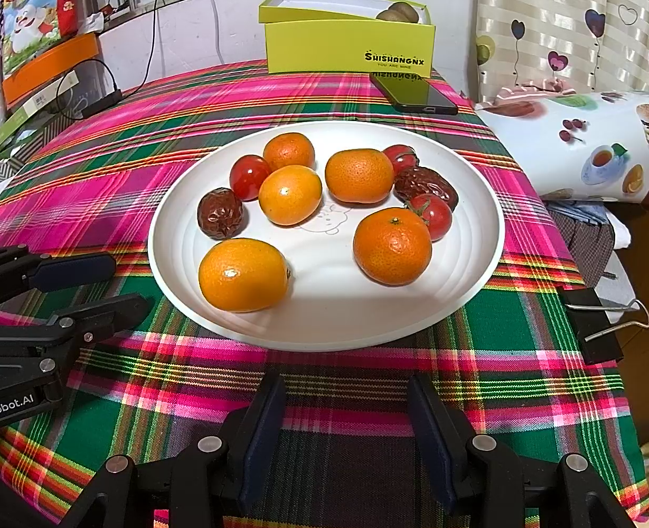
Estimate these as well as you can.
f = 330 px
1. Which has the larger depth value, the surface at (498, 360) or the surface at (151, 93)?
A: the surface at (498, 360)
B: the surface at (151, 93)
B
2. Roughly how much farther back than the surface at (574, 394) is the surface at (144, 110)?
A: 325 mm
B: 37 mm
C: 76 mm
D: 157 mm
A
3. Length of the straight line joining the surface at (387, 82) and the surface at (574, 394)?
A: 751 mm
B: 410 mm
C: 223 mm
B
